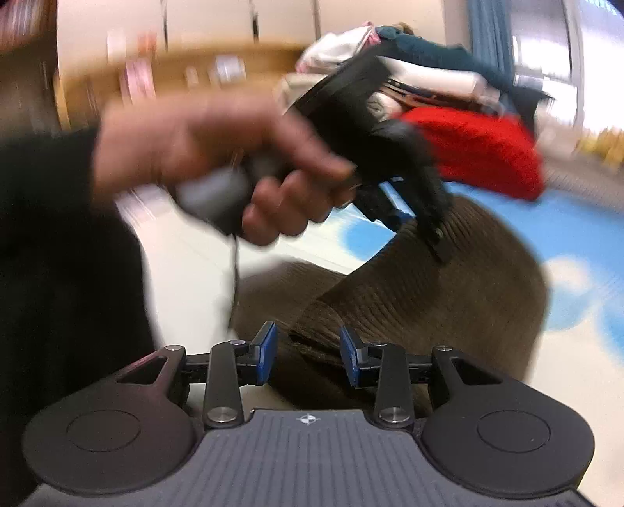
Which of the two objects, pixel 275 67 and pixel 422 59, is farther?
pixel 275 67

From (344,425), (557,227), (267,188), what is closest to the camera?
(344,425)

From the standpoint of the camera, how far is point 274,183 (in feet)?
0.558

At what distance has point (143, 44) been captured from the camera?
80.8 centimetres

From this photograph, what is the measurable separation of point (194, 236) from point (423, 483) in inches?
31.08

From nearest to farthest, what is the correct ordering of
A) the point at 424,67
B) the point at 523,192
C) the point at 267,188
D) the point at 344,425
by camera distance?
the point at 344,425, the point at 267,188, the point at 523,192, the point at 424,67

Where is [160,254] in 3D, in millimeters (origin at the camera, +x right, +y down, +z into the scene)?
(-381, -20, 686)

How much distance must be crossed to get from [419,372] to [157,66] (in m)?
1.348

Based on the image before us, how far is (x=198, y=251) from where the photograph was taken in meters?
0.681

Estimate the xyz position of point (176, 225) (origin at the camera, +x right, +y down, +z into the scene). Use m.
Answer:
(-0.401, -0.111, 0.821)

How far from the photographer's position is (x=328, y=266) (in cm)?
57.9

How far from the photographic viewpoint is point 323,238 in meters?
0.675

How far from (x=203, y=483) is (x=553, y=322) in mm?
574

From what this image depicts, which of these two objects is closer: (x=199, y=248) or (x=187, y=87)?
(x=199, y=248)

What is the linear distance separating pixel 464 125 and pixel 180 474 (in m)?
1.042

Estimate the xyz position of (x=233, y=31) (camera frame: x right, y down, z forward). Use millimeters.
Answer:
(-381, -1172, 1102)

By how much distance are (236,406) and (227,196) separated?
0.441 ft

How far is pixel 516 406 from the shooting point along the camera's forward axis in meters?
0.052

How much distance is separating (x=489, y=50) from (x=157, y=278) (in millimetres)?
2161

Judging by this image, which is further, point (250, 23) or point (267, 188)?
point (250, 23)

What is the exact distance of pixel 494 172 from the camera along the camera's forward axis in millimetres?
796

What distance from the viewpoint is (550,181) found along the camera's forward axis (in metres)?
0.977

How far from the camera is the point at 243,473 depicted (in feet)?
0.134
